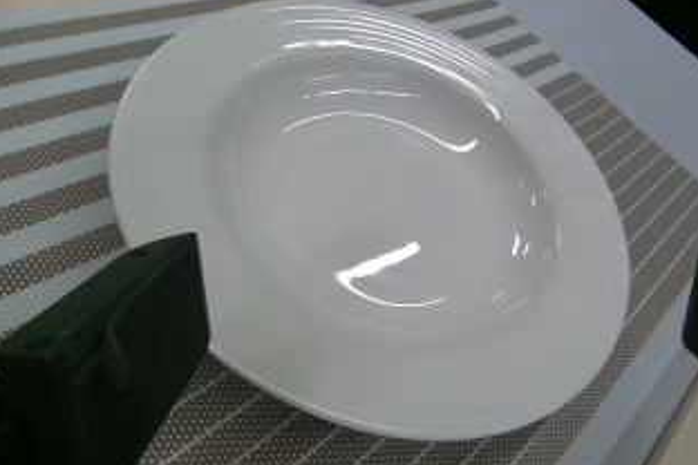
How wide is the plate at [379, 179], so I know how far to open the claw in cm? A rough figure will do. 20cm
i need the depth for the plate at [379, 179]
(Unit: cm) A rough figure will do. 23cm
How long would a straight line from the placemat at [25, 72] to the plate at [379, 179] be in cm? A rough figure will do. 16cm
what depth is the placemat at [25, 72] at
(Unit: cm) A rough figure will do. 20cm
